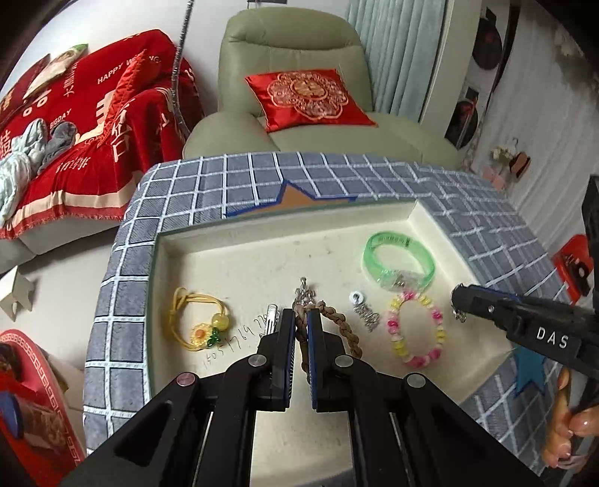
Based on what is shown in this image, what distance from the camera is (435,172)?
0.39m

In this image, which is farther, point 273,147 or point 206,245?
point 273,147

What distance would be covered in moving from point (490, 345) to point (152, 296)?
31.4cm

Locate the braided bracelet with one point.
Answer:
(342, 326)

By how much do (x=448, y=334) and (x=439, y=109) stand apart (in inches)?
51.27

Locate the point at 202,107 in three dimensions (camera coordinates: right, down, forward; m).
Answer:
(-0.619, -0.919, 1.117)

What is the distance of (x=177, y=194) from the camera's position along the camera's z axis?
26.5cm

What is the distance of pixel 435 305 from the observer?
0.622 ft

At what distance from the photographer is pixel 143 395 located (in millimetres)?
123

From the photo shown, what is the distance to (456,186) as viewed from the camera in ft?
1.22

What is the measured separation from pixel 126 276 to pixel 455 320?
32.9 cm

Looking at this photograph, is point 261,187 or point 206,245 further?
point 261,187

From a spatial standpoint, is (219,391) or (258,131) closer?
(219,391)

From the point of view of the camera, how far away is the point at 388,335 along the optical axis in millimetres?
174

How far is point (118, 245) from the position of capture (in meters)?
0.20

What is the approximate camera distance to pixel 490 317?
0.12 m

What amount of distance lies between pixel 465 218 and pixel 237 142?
1.705 ft

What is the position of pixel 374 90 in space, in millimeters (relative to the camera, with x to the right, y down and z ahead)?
(401, -923, 1004)

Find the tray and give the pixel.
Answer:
(423, 209)
